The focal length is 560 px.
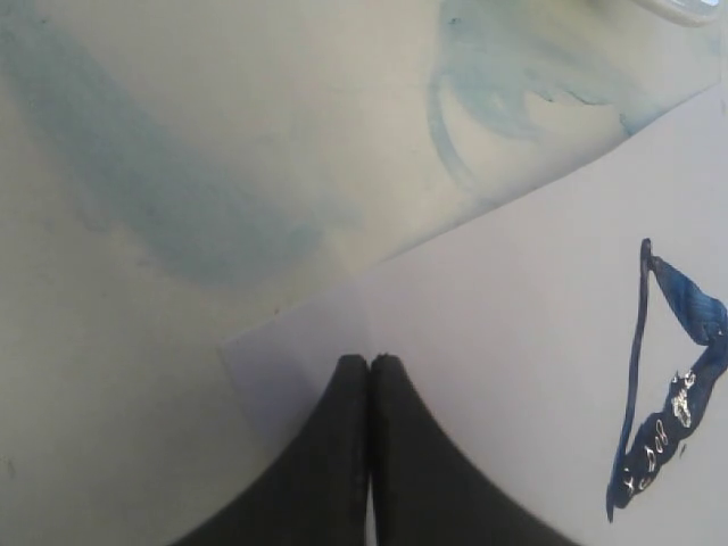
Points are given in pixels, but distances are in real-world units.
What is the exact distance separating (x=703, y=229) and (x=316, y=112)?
0.585 ft

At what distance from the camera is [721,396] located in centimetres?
21.5

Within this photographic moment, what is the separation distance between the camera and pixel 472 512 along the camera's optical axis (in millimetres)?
65

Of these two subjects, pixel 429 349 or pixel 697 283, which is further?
pixel 697 283

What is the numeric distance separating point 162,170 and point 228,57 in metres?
0.030

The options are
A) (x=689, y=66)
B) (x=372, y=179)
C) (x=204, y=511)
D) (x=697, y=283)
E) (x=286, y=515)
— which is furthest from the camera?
(x=689, y=66)

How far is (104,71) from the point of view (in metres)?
0.105

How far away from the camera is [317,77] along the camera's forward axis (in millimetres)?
133

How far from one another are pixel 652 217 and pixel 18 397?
0.202 metres

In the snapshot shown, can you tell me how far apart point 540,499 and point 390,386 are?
3.17 inches

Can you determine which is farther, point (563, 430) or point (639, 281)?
point (639, 281)

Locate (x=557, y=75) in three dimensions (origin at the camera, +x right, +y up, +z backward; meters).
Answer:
(0.066, 0.058, -0.189)

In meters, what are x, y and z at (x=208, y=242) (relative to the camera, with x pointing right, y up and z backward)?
(-0.030, 0.001, -0.111)

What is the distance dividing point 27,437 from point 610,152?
0.189m

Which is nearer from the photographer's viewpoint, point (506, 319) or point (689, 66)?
point (506, 319)

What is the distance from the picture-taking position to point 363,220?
133mm

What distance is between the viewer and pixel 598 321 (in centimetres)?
17.9

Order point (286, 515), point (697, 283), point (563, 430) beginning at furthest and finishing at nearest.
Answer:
point (697, 283), point (563, 430), point (286, 515)

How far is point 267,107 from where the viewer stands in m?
0.124

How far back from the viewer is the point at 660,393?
0.193 metres

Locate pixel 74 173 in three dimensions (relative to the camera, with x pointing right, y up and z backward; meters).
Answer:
(-0.051, 0.013, -0.100)

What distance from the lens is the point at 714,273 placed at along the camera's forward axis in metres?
0.227

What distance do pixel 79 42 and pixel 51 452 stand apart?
0.072 metres
